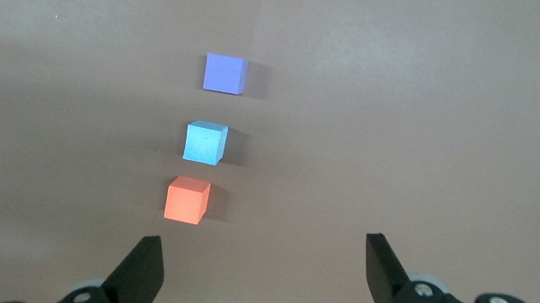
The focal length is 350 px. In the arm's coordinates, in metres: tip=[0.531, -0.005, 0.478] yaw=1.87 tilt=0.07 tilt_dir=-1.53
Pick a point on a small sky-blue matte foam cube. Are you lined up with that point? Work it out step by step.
Small sky-blue matte foam cube: pixel (206, 136)
Spot straight below the gripper: (295, 121)
Offset right in the image ≈ -0.149 m
Offset up in the image ≈ -0.018 m
Image right, in the arm's axes = (cos(yaw), sin(yaw)) = (cos(1.87), sin(1.87)) = (-0.295, 0.956)
Image up, in the arm's axes = (-sin(yaw), cos(yaw)) = (-0.956, -0.295)
Move = offset right · image right + offset up · image up = -0.149 · (-0.295, 0.956) + (-0.018) · (-0.956, -0.295) = (0.061, -0.137) m
New position = tip + move = (0.531, -0.005) + (0.061, -0.137) = (0.592, -0.142) m
Length of the move = √(0.061² + (-0.137)²) = 0.150 m
Lined up (within 0.02 m)? 0.150 ≥ 0.02, so no
